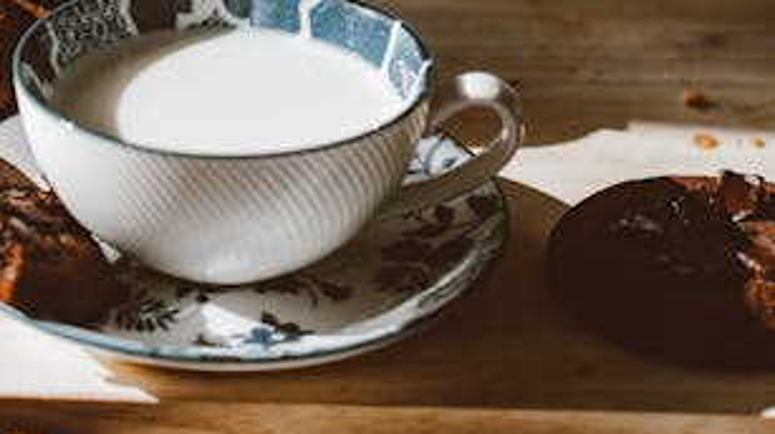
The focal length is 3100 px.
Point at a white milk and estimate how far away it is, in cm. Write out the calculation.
Pixel: (225, 92)
Edge pixels: (59, 89), (397, 94)
Size in pixels = √((397 − 59)² + (94 − 89)²) = 338 px
Real size ≈ 8.6 cm
Depth = focal length × real size ÷ size in pixels = 3100 × 8.6 ÷ 338 = 78.9 cm
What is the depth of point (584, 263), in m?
0.783
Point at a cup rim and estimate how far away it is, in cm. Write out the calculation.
Pixel: (220, 157)
Edge pixels: (13, 66), (432, 76)
Size in pixels = √((432 − 13)² + (76 − 66)²) = 419 px
Real size ≈ 10.5 cm
Depth = focal length × real size ÷ size in pixels = 3100 × 10.5 ÷ 419 = 77.7 cm
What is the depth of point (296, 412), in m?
0.742
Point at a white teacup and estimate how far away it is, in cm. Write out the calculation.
Pixel: (246, 170)
Edge pixels: (18, 104), (518, 134)
Size in pixels = √((518 − 18)² + (134 − 104)²) = 501 px
Real size ≈ 12.3 cm
Depth = focal length × real size ÷ size in pixels = 3100 × 12.3 ÷ 501 = 76.1 cm
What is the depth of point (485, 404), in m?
0.745
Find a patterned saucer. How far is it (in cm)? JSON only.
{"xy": [311, 296], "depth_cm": 77.1}
